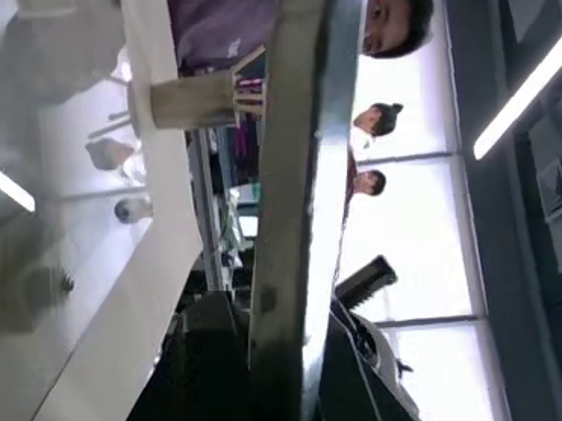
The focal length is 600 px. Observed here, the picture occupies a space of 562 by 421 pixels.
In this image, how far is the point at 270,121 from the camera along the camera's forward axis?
61 mm

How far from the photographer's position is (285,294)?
0.059 metres

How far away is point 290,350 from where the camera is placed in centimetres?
6.0

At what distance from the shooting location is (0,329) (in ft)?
0.615

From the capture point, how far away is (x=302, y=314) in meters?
0.059
